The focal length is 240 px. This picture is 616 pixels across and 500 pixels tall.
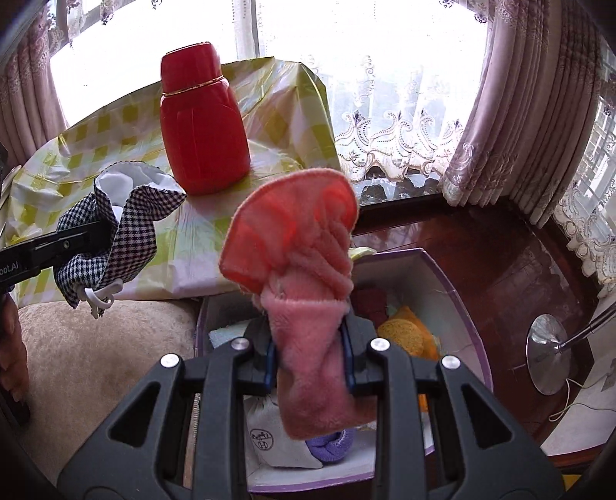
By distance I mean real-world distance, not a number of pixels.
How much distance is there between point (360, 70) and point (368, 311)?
0.781m

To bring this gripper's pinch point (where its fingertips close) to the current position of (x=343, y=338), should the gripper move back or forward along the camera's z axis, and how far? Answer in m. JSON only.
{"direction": "back", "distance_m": 0.047}

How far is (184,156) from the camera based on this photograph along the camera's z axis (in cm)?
27.2

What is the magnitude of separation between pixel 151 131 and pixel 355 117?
727 mm

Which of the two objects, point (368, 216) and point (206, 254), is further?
point (368, 216)

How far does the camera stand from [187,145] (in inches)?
9.77

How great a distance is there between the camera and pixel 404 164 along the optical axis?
0.998 metres

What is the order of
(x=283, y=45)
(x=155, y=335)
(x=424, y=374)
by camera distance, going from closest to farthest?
1. (x=424, y=374)
2. (x=155, y=335)
3. (x=283, y=45)

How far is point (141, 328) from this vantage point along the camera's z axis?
174mm

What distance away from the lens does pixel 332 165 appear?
0.330 m

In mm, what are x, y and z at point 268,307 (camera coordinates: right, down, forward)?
(-16, 25, 84)

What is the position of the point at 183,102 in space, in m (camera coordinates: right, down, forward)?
(-0.165, -0.176, 0.234)

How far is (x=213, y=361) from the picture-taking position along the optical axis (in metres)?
0.067

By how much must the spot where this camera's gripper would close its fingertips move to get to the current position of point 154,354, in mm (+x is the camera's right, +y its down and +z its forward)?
(-143, 68, 32)

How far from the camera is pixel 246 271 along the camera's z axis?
0.293 feet

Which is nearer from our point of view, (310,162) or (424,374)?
(424,374)

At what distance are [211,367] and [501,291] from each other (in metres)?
1.267

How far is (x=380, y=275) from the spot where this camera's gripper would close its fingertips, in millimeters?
224

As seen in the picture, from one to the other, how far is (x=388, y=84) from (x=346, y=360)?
0.950 metres

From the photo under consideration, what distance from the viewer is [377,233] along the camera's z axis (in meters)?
1.093

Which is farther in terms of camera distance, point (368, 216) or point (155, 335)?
point (368, 216)

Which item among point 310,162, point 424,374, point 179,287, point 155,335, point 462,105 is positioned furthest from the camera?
point 462,105

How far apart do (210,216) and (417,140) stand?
1036mm

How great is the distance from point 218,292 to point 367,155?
3.115 feet

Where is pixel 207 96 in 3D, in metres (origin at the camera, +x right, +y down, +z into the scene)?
(-0.134, -0.184, 0.244)

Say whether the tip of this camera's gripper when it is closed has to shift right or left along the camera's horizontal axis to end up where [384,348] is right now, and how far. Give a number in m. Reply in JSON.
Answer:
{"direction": "right", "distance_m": 0.024}

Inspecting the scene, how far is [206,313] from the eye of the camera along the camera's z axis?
10.00 inches
